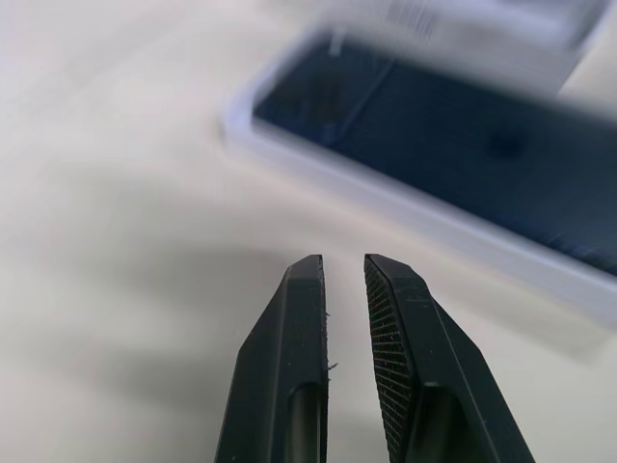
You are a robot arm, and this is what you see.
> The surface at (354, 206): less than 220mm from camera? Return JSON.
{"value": true}
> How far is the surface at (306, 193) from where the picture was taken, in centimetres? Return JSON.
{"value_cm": 16.2}
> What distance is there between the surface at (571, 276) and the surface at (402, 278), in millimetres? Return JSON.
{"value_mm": 101}
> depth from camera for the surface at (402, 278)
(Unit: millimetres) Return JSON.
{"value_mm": 77}
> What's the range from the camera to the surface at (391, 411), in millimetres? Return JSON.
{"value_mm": 70}
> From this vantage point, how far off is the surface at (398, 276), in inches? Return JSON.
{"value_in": 3.1}
